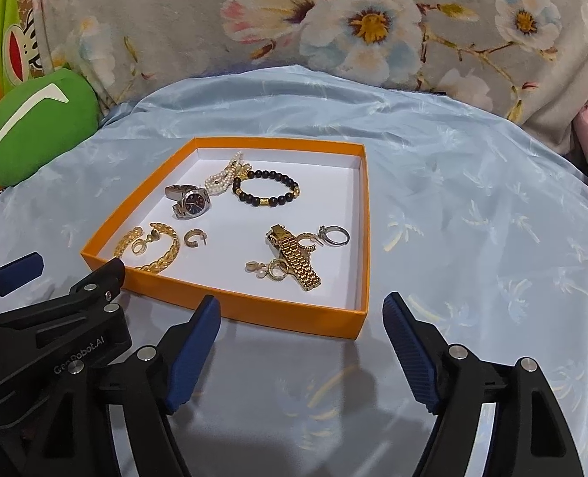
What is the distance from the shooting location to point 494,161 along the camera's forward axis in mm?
302

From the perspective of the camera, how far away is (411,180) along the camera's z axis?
27.2 centimetres

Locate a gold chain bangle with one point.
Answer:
(152,247)

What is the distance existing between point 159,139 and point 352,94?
318 millimetres

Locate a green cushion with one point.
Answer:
(34, 126)

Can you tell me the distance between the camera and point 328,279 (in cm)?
18.4

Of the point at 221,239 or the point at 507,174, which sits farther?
the point at 507,174

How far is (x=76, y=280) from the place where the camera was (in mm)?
177

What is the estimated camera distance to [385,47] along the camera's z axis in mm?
362

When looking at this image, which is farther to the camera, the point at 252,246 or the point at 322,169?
the point at 322,169

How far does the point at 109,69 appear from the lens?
409 mm

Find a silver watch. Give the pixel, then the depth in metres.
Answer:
[189, 199], 0.229 metres

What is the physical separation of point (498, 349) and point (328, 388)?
0.12 metres

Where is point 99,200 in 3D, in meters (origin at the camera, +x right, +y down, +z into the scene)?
(-0.241, -0.044, 0.266)

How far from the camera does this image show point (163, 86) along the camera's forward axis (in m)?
0.46

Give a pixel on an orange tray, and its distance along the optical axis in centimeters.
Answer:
(256, 308), 14.3 centimeters

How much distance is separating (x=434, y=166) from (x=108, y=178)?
1.413 feet

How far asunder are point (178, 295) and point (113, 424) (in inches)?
3.81

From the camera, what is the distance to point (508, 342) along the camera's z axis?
0.13m

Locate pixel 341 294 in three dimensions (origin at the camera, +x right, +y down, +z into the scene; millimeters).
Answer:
(32, 37, 174)

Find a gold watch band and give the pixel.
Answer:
[298,260]

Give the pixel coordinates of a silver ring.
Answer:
(334, 236)

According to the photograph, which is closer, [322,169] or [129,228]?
[129,228]
